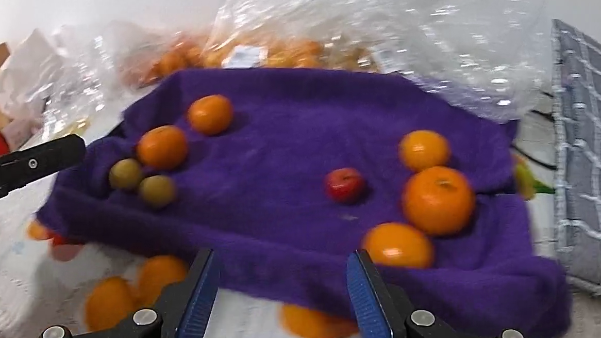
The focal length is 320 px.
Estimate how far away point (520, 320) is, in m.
0.109
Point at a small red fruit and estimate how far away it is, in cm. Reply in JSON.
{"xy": [346, 186], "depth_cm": 20.0}
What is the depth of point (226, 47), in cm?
40.1
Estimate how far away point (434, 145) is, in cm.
20.2
